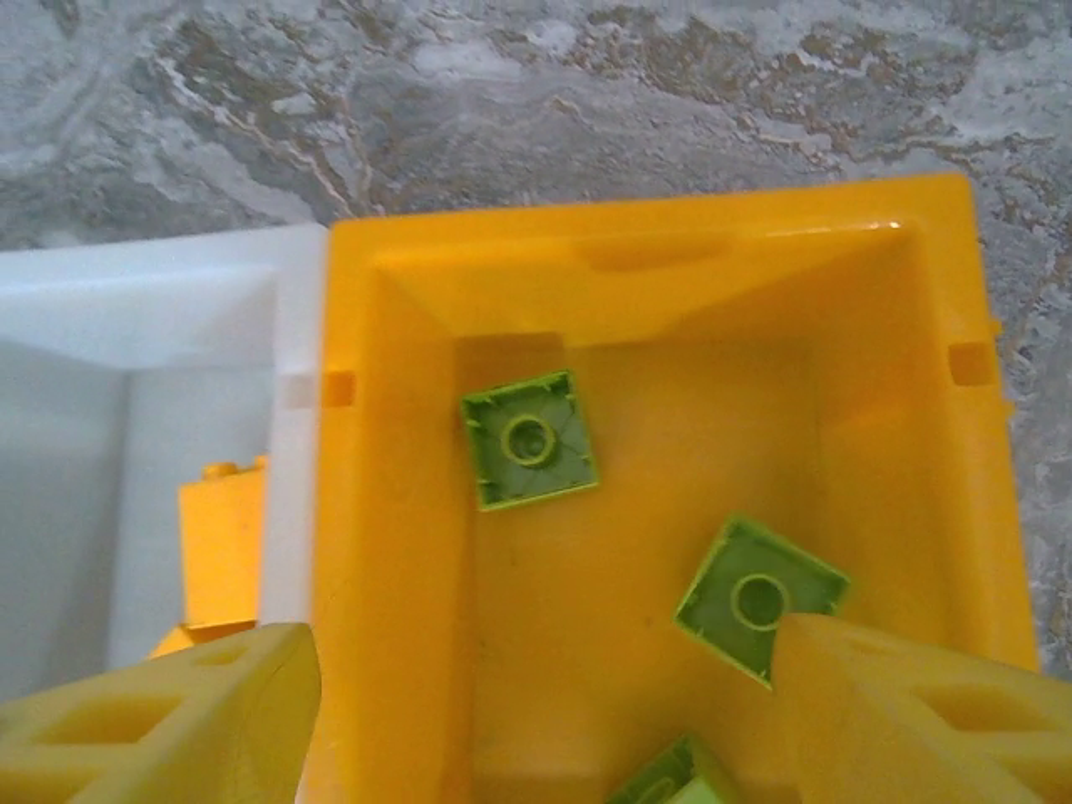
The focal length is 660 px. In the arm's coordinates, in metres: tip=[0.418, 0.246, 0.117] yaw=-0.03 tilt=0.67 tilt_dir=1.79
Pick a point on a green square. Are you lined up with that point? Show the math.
Green square: pixel (526, 427)
Where the gripper would land, going straight down: (607, 595)
Error right in the image ≈ -0.017 m
Error up in the image ≈ 0.045 m
Image right, in the arm's axes = (cos(yaw), sin(yaw)) = (cos(-0.03), sin(-0.03)) = (1.000, -0.030)
Image up, in the arm's axes = (-sin(yaw), cos(yaw)) = (0.030, 1.000)
Move = error right · image right + error up · image up = -0.017 · (1.000, -0.030) + 0.045 · (0.030, 1.000) = (-0.016, 0.046) m
Goal = tip + move = (0.418, 0.246) + (-0.016, 0.046) = (0.402, 0.292) m
Distance to move = √((-0.016)² + 0.046²) = 0.049 m
Lined up (within 0.02 m)? 0.049 ≥ 0.02, so no
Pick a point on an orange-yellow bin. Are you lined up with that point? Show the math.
Orange-yellow bin: pixel (779, 355)
Where the gripper would land, going straight down: (607, 595)
Error right in the image ≈ 0.051 m
Error up in the image ≈ 0.066 m
Image right, in the arm's axes = (cos(yaw), sin(yaw)) = (cos(-0.03), sin(-0.03)) = (1.000, -0.030)
Image up, in the arm's axes = (-sin(yaw), cos(yaw)) = (0.030, 1.000)
Move = error right · image right + error up · image up = 0.051 · (1.000, -0.030) + 0.066 · (0.030, 1.000) = (0.053, 0.064) m
Goal = tip + move = (0.418, 0.246) + (0.053, 0.064) = (0.471, 0.310) m
Distance to move = √(0.053² + 0.064²) = 0.083 m
Lined up (within 0.02 m)? 0.083 ≥ 0.02, so no
